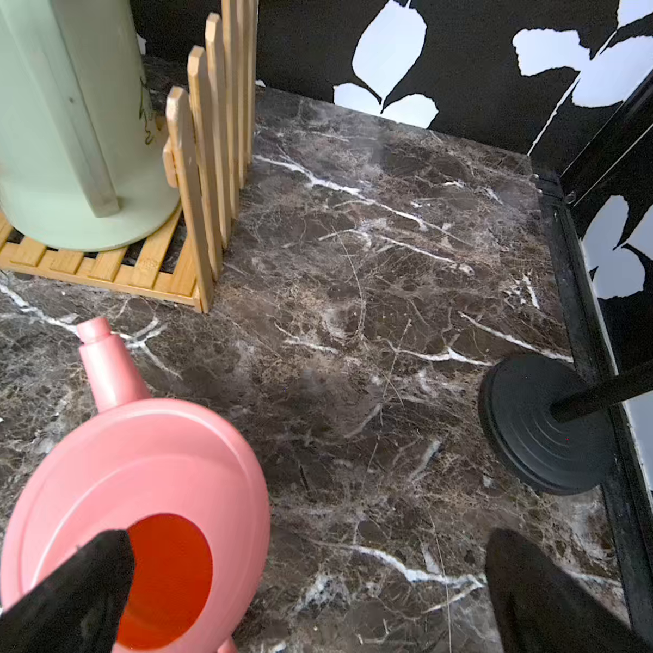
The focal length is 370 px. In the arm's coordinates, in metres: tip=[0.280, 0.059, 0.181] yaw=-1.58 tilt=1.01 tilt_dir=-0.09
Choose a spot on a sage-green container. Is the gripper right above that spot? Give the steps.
Sage-green container: at (42, 69)
Going straight down, the gripper lands at: (271, 560)
Error right in the image: about -0.142 m
Error up in the image: about 0.205 m
Image right, in the arm's axes = (cos(yaw), sin(yaw)) = (cos(-1.58), sin(-1.58)) = (-0.009, -1.000)
Image up, in the arm's axes = (-sin(yaw), cos(yaw)) = (1.000, -0.009)
Move = error right * image right + error up * image up = -0.142 * (-0.009, -1.000) + 0.205 * (1.000, -0.009) = (0.206, 0.140) m
New position = tip + move = (0.280, 0.059) + (0.206, 0.140) = (0.486, 0.199) m
Length of the move = sqrt(0.206^2 + 0.140^2) = 0.249 m
Lined up (within 0.02 m)? 0.249 >= 0.02, so no
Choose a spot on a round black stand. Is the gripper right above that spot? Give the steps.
Round black stand: at (556, 454)
Going straight down, the gripper lands at: (271, 560)
Error right in the image: about 0.221 m
Error up in the image: about 0.071 m
Image right, in the arm's axes = (cos(yaw), sin(yaw)) = (cos(-1.58), sin(-1.58)) = (-0.009, -1.000)
Image up, in the arm's axes = (-sin(yaw), cos(yaw)) = (1.000, -0.009)
Move = error right * image right + error up * image up = 0.221 * (-0.009, -1.000) + 0.071 * (1.000, -0.009) = (0.069, -0.222) m
New position = tip + move = (0.280, 0.059) + (0.069, -0.222) = (0.349, -0.163) m
Length of the move = sqrt(0.069^2 + (-0.222)^2) = 0.232 m
Lined up (within 0.02 m)? 0.232 >= 0.02, so no
